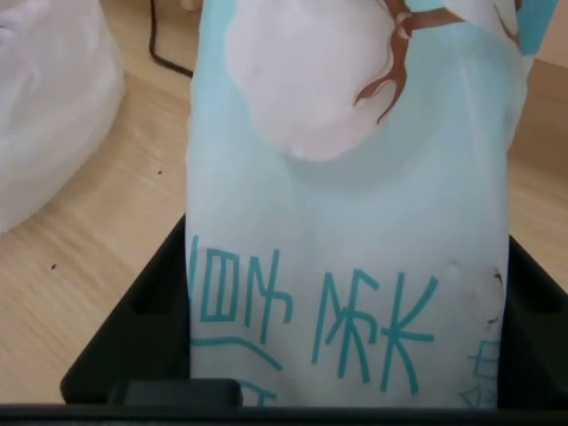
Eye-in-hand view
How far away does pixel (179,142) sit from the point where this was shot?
about 33.3 centimeters
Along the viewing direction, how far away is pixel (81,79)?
about 31.5 centimeters
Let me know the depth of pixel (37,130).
about 27.8 centimeters
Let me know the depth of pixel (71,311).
about 24.9 centimeters
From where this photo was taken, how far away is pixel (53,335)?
about 24.1 centimeters
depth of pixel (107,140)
about 33.7 centimeters
